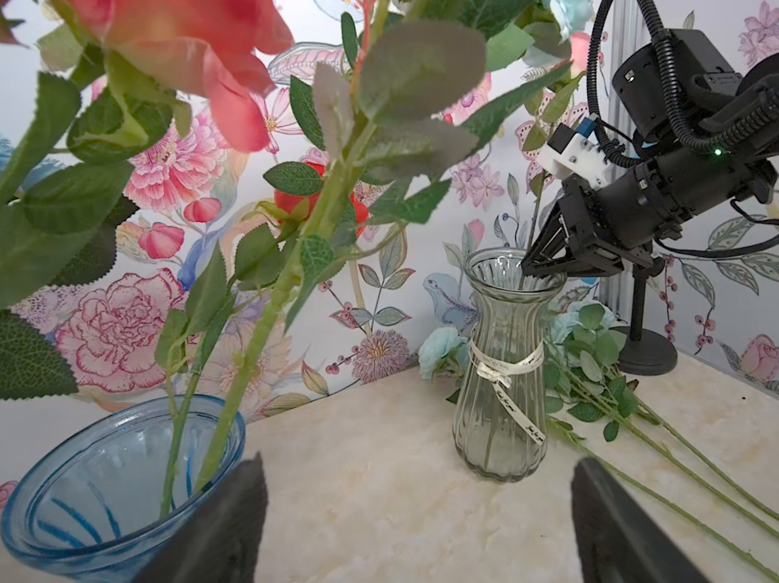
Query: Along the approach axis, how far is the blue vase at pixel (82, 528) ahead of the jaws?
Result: Roughly 6.8 centimeters.
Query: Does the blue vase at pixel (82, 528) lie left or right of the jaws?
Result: From what I can see, left.
